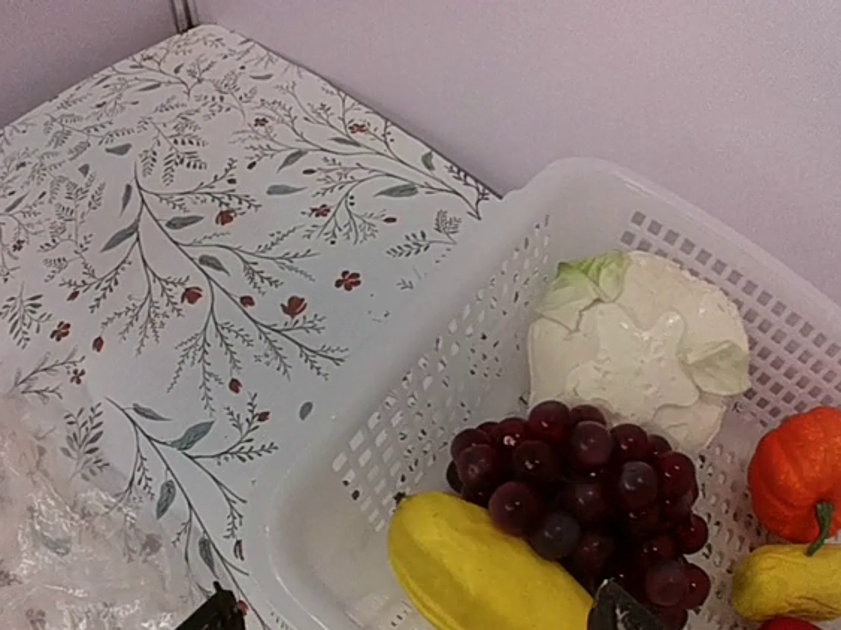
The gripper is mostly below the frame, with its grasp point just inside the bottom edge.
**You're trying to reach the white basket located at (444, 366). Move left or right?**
right

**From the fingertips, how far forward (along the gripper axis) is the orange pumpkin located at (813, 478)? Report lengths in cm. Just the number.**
8.9

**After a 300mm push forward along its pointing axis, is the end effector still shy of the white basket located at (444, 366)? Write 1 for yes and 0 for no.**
0

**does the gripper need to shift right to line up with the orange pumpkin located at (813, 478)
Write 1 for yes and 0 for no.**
1

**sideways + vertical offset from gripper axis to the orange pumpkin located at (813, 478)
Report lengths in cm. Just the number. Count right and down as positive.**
[20.7, 5.5]

